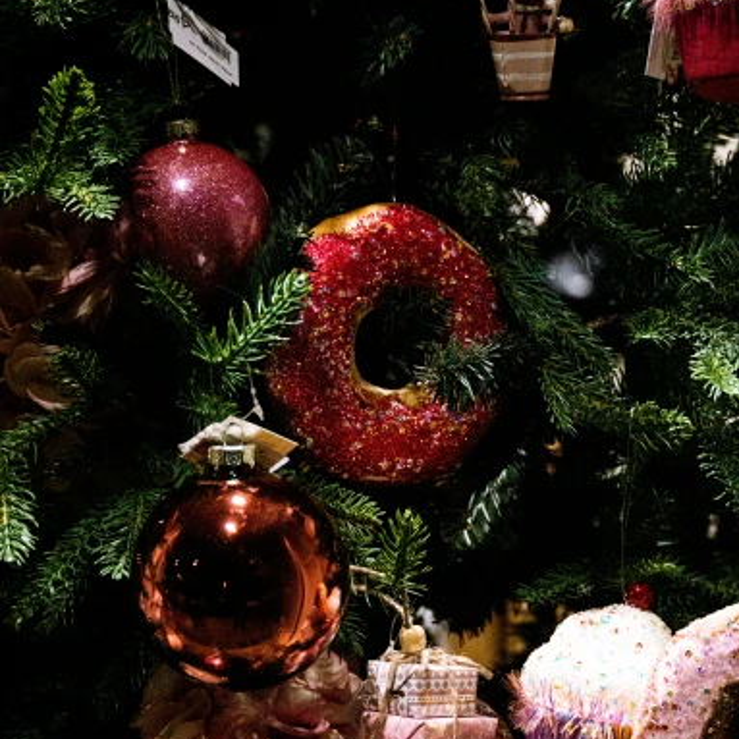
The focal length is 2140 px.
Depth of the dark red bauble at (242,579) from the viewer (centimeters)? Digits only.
79.7
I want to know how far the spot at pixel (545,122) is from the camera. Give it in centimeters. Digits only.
94.1
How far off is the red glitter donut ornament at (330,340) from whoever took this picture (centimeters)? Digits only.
89.4
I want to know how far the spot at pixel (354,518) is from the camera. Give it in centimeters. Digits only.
89.1
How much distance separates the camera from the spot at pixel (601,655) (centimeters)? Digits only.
85.4
